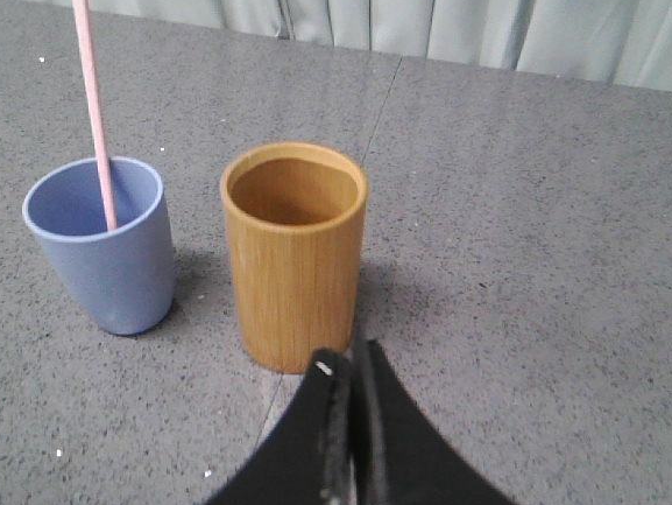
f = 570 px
| the point at column 186, row 498 observed depth | 32.3 cm |
| distance from the point at column 79, row 413 to the point at column 186, row 498 | 9.0 cm |
| camera range to the point at column 79, row 413 | 35.7 cm |
| the point at column 211, row 7 observed depth | 72.4 cm |
| distance camera to the point at column 79, row 386 | 37.0 cm |
| d(the point at column 79, row 386, the point at column 22, row 128) | 32.1 cm |
